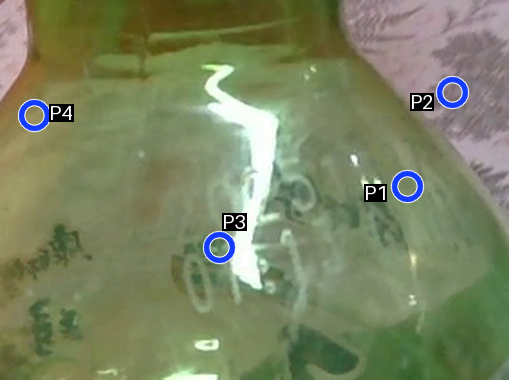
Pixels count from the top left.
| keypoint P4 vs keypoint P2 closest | keypoint P4 |
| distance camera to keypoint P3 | 6.5 centimetres |
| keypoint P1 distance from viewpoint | 7.4 centimetres |
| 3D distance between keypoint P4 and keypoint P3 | 2.4 centimetres |
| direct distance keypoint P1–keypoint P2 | 39.0 centimetres |
